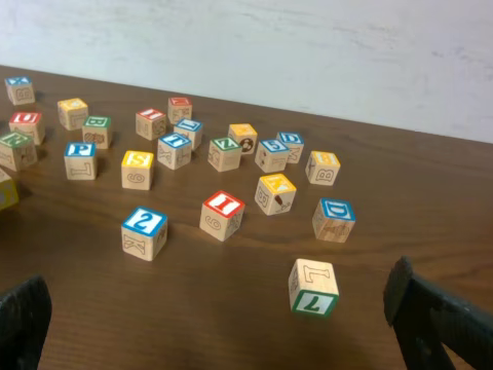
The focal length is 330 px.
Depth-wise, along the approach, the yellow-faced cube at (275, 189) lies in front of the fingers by 23.9 centimeters.
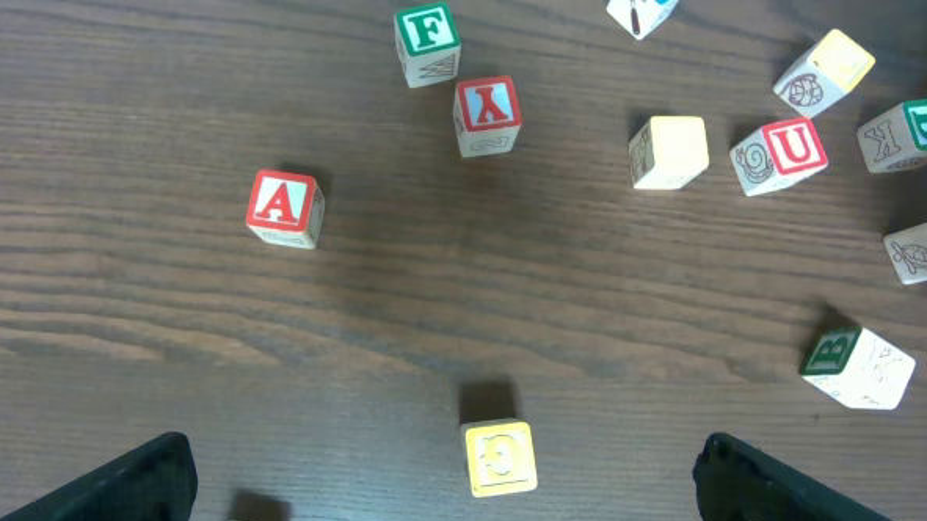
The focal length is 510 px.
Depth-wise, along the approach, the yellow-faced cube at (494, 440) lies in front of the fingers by 10.6 centimeters.
